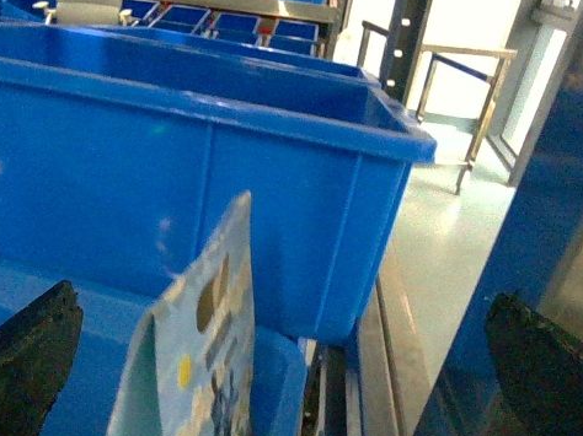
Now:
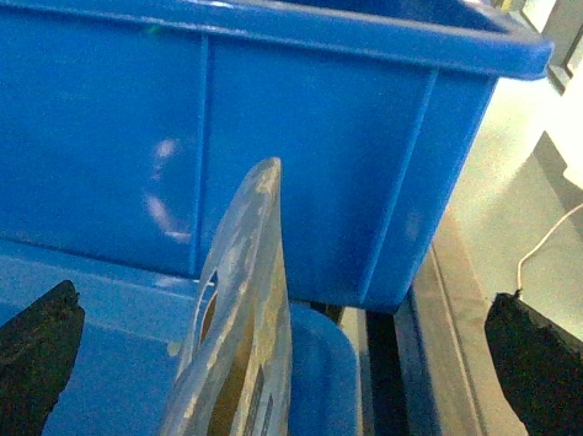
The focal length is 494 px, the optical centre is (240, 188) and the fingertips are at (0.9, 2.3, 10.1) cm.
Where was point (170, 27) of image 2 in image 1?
[184, 116]
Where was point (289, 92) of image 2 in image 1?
[266, 166]
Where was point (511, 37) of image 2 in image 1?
[411, 137]
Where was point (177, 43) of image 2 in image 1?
[189, 127]
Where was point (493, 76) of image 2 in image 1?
[403, 161]
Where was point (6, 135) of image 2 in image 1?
[57, 185]
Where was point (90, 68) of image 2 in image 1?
[123, 140]
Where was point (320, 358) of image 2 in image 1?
[280, 365]
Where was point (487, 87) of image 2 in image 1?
[400, 169]
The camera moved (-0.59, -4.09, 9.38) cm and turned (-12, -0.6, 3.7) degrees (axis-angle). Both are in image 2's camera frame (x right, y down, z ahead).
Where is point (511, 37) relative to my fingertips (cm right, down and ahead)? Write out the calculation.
Match in image 1: (411, 137)
Lens distortion: small
With the camera's turn undone = (411, 137) rotated by (12, 0.6, -3.7) degrees = (418, 16)
Parallax in x = 418 - 511 = -93 px
Pixels from centre = 418 - 240 = 178 px
Depth = (focal length * move right - pixels from centre * move ahead) / parallax = (494 * (-0.59) - 178 * 9.38) / (-93) = (-291.46 - 1669.64) / (-93) = -1961.1 / (-93) = 21.1 cm
Right of the camera = (x - centre x) * depth / focal length = (511 - 240) * 21.1 / 494 = 11.6 cm
Down from the camera = (y - centre y) * depth / focal length = (37 - 188) * 21.1 / 494 = -6.4 cm
From the fingertips = (right, down, depth) - fingertips = (11.6, -6.4, 21.1) - (0.9, 2.3, 10.1) = (10.7, -8.7, 11.0) cm
Is that point where the fingertips would close? no
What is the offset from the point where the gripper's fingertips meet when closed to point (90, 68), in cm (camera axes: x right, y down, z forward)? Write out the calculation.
Match in image 1: (123, 140)
Lens distortion: small
With the camera's turn undone = (123, 140) rotated by (12, 0.6, -3.7) degrees = (117, 40)
Parallax in y = 40 - 68 = -28 px
Pixels from centre = 40 - 188 = -148 px
Depth = (focal length * move down - pixels from centre * move ahead) / parallax = (494 * (-4.09) - (-148) * 9.38) / (-28) = (-2020.46 - (-1388.24)) / (-28) = -632.22 / (-28) = 22.6 cm
Right of the camera = (x - centre x) * depth / focal length = (90 - 240) * 22.6 / 494 = -6.9 cm
Down from the camera = (y - centre y) * depth / focal length = (68 - 188) * 22.6 / 494 = -5.5 cm
From the fingertips = (right, down, depth) - fingertips = (-6.9, -5.5, 22.6) - (0.9, 2.3, 10.1) = (-7.8, -7.8, 12.5) cm
Is that point where the fingertips would close? no
